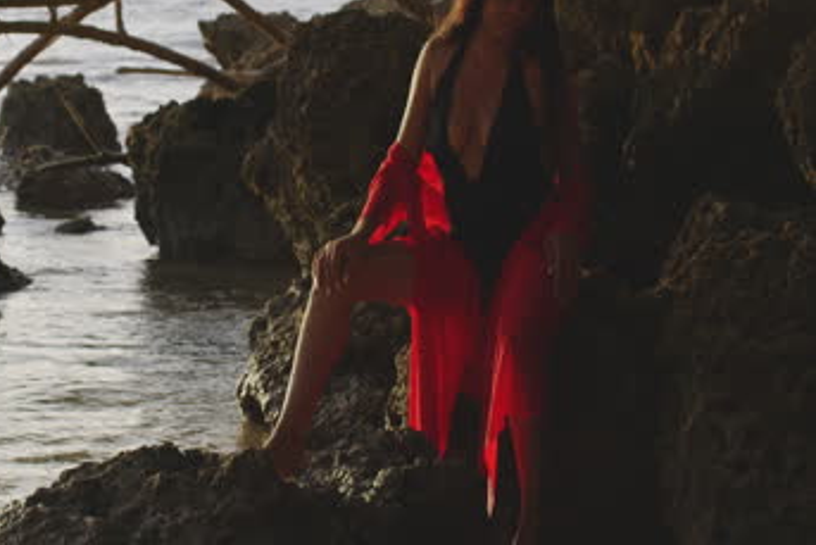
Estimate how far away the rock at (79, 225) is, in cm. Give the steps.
Edges: (55, 232), (102, 225)
Physical size ≈ 39.7 cm
Size in the image = √((102 − 55)² + (232 − 225)²) = 48 px
Focal length ≈ 1690 px
Distance from the camera = focal length × physical size / size in the image = 1690 × 39.7 / 48 = 1397.8 cm
